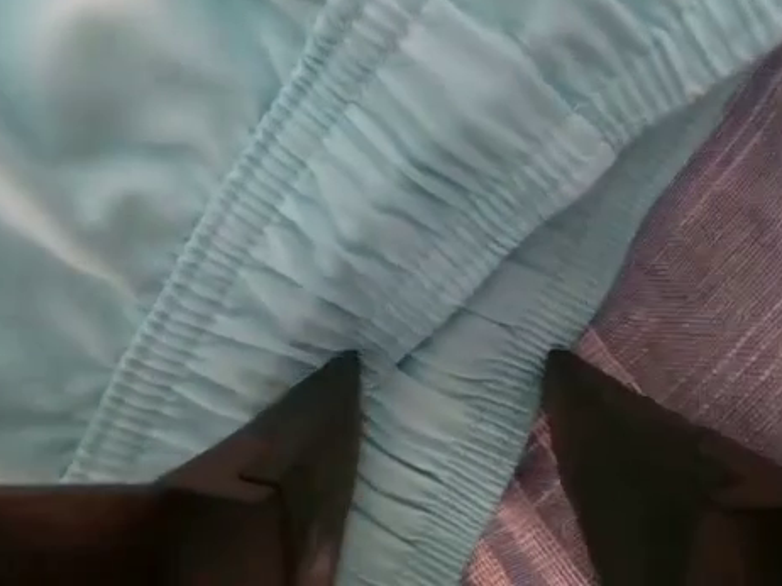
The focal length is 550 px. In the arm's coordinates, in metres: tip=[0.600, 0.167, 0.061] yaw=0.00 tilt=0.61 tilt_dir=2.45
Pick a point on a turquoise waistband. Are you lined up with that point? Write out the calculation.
Turquoise waistband: at (447, 483)
Where the gripper would land if it went straight down: (452, 377)
Offset right in the picture ≈ 0.001 m
Offset up in the picture ≈ -0.020 m
Picture right, in the arm's axes = (cos(yaw), sin(yaw)) = (cos(0.00), sin(0.00)) = (1.000, 0.000)
Picture up, in the arm's axes = (-sin(yaw), cos(yaw)) = (0.000, 1.000)
Move = offset right × picture right + offset up × picture up = 0.001 × (1.000, 0.000) + (-0.020) × (0.000, 1.000) = (0.001, -0.020) m
New position = tip + move = (0.600, 0.167) + (0.001, -0.020) = (0.601, 0.147) m
Distance to move = √(0.001² + (-0.020)²) = 0.02002 m
Lined up (within 0.02 m)? 0.02002 ≥ 0.02, so no
